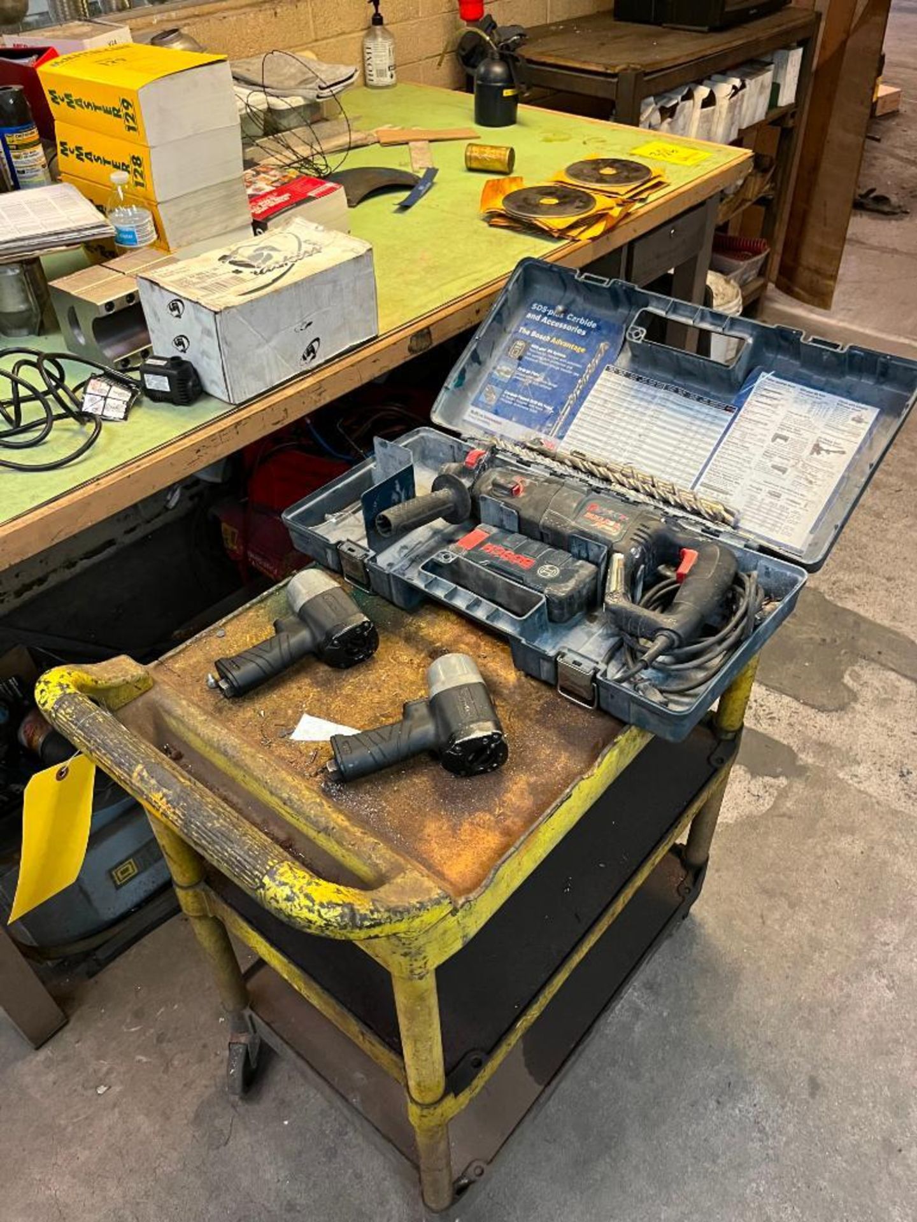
Let me know whether the yellow paper tag seen at (54, 831) exceeds 0.03 meters in width.
Answer: yes
What is the longest dimension of the yellow paper tag seen at (54, 831)? Tell me briefly.
Answer: Approximately 0.17 meters.
Depth reading at the bosch rotary hammer drill seen at (591, 523)? Tell me briefly.
Answer: It's about 1.33 meters away.
Longest visible extent of the black impact wrench seen at (430, 727)? Tell me briefly.
Answer: It measures roughly 0.16 meters.
What distance separates the bosch rotary hammer drill seen at (591, 523) from the yellow paper tag seen at (54, 831)? Tell me briefly.
Answer: Estimated: 0.63 meters.
